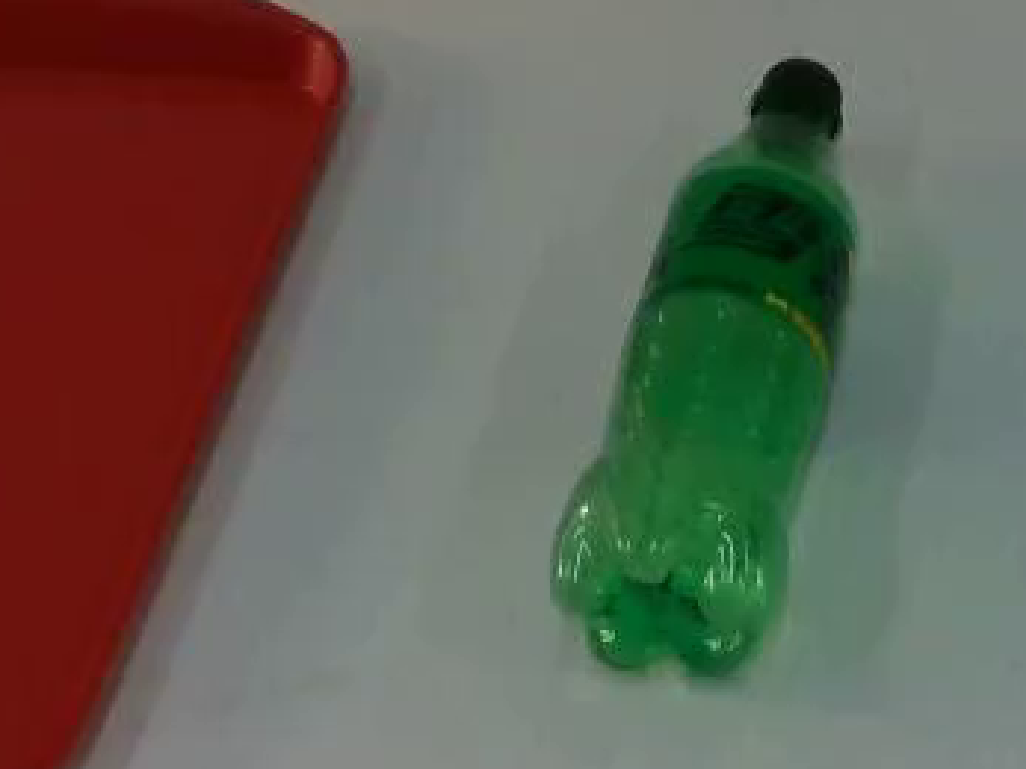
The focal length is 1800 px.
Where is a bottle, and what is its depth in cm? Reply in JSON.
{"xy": [675, 530], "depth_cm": 46.4}
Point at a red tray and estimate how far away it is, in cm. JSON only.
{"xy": [69, 152], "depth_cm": 65.3}
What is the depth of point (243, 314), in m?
0.59
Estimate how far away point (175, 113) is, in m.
0.67
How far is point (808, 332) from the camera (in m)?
0.52
